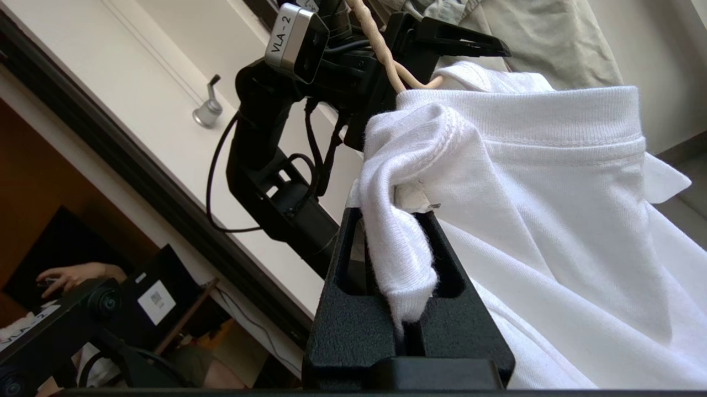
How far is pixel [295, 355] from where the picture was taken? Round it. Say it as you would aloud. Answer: one hundred sixty-nine centimetres
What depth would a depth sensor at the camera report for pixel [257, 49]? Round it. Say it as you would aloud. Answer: one hundred seventy-three centimetres
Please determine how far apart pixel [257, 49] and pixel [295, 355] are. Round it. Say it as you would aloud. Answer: one hundred forty-nine centimetres
